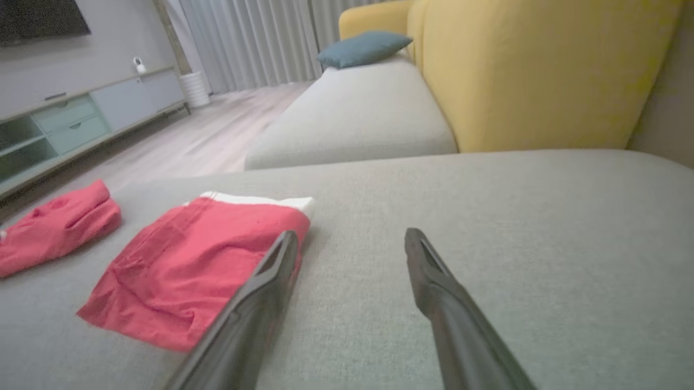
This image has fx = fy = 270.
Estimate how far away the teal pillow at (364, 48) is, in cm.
163.6
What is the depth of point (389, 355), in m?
0.20
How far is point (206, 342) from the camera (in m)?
0.06
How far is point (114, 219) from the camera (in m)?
0.41
